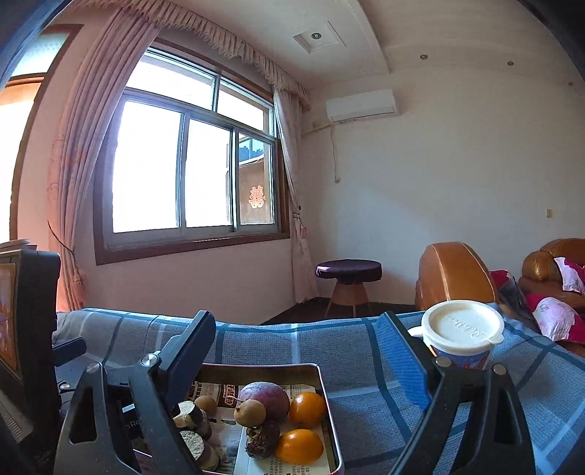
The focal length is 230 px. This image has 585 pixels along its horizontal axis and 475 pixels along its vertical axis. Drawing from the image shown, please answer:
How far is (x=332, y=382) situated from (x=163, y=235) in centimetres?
135.0

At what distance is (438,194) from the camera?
6.075ft

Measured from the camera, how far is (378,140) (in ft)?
6.81

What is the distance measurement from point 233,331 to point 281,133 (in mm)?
2232

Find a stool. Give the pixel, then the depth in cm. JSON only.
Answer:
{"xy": [347, 274], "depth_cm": 182.2}

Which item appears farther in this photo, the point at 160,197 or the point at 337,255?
the point at 337,255

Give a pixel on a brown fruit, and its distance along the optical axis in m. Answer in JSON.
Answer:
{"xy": [250, 412], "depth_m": 0.147}

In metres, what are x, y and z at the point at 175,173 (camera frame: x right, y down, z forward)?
(-0.819, -0.539, 1.323)

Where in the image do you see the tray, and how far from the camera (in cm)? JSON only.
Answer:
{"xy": [280, 375], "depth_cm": 23.2}

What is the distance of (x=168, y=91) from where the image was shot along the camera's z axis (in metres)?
1.15

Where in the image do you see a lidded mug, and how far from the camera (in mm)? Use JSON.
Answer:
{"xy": [462, 332], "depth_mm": 171}

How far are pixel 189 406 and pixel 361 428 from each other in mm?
170

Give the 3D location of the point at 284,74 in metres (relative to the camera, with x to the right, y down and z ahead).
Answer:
(-0.113, -1.974, 1.924)

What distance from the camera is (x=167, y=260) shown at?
3.967ft

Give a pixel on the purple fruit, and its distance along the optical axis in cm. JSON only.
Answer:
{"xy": [263, 398], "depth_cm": 17.2}

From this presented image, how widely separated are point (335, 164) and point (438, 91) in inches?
61.33

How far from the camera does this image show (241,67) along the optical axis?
1.58 meters

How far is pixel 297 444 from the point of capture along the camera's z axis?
0.13 meters

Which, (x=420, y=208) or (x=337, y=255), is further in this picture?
(x=337, y=255)

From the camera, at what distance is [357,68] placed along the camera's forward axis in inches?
73.25

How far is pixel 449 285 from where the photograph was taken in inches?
33.58

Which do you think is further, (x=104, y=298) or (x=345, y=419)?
(x=104, y=298)
